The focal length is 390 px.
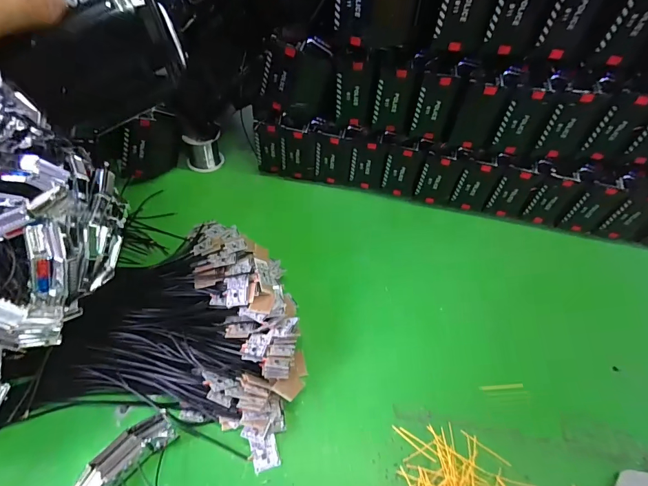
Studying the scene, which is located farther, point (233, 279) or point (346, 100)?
point (346, 100)

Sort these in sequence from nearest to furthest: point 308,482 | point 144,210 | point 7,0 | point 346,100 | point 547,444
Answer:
point 7,0, point 308,482, point 547,444, point 346,100, point 144,210

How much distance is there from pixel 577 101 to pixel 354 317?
1.227 ft

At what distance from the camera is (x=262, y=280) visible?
17.84 inches

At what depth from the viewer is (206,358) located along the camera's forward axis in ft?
1.377

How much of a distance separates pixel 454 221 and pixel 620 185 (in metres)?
0.228

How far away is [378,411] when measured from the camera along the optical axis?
1.374 feet

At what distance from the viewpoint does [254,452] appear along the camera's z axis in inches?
15.10

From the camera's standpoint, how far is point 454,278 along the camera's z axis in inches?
22.07

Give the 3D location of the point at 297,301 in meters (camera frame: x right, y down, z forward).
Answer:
(-0.035, 0.076, 0.506)

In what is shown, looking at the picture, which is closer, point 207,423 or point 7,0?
point 7,0

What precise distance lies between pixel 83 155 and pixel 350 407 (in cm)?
42.3

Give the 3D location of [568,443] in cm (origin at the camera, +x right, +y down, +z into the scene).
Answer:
(25.9, 21.3, 41.2)

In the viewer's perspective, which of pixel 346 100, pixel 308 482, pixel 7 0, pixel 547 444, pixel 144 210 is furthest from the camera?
pixel 144 210

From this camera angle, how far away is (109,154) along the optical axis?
601 millimetres

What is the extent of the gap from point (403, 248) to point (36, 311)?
1.595 ft

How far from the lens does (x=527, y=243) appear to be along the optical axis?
604mm

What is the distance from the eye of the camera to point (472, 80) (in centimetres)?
46.5

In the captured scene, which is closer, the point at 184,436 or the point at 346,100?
the point at 184,436

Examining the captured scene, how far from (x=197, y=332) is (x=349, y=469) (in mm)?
214

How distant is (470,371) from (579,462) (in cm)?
13.1

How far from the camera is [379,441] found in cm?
39.9

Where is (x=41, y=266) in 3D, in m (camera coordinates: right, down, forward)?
(-0.270, 0.023, 0.370)
